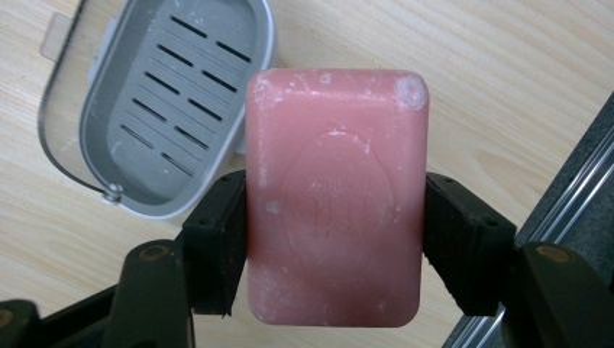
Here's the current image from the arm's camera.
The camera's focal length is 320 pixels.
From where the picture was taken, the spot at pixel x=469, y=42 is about 20.0 cm away.
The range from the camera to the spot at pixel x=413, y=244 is 8.4 cm.
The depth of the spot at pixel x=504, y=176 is 21.8 cm.
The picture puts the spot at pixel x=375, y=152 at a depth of 7.9 cm.
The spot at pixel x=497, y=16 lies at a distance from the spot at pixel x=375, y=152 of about 18.3 cm.
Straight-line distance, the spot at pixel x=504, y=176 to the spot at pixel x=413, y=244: 17.3 cm.
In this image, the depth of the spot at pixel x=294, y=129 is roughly 7.9 cm.
